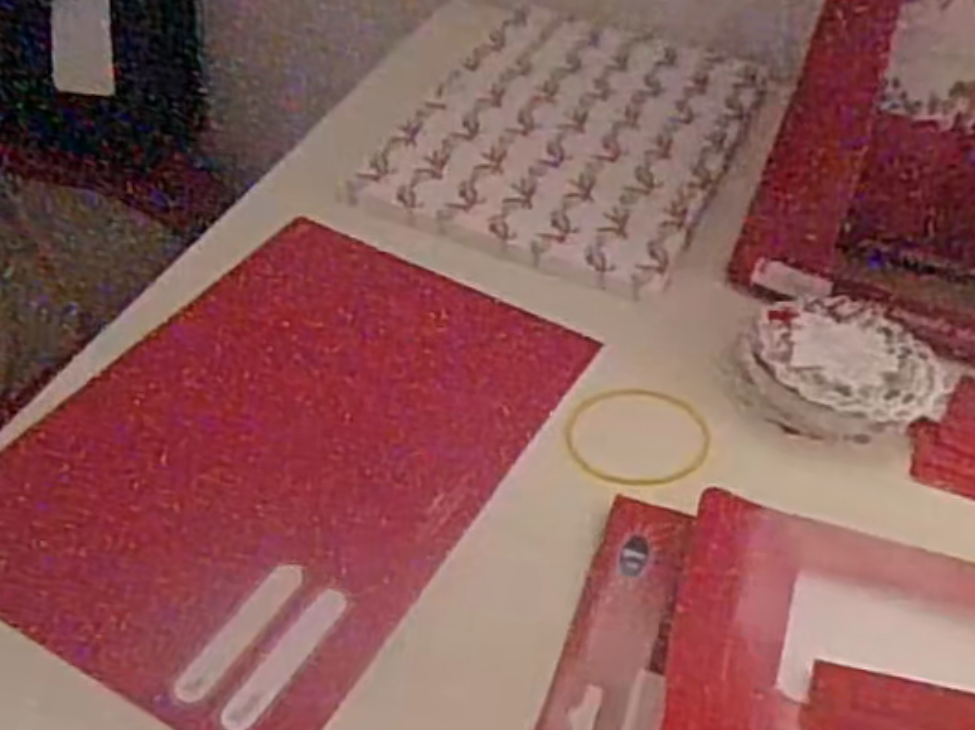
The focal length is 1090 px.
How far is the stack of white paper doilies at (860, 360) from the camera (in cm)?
48.4
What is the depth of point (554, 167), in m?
0.621
